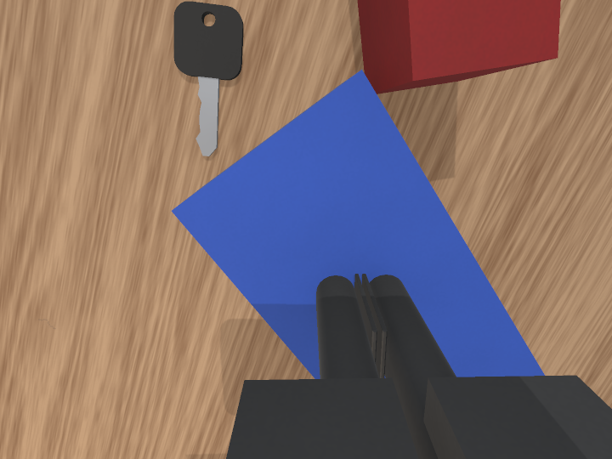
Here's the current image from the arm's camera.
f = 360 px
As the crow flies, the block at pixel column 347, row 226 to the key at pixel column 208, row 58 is 0.068 meters.
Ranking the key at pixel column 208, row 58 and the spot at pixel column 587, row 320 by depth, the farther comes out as the spot at pixel column 587, row 320.
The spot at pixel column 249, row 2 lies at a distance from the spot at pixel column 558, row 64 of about 0.102 meters.
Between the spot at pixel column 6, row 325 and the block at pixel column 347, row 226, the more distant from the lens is the spot at pixel column 6, row 325.
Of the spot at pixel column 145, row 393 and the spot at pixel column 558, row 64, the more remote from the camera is the spot at pixel column 145, row 393.
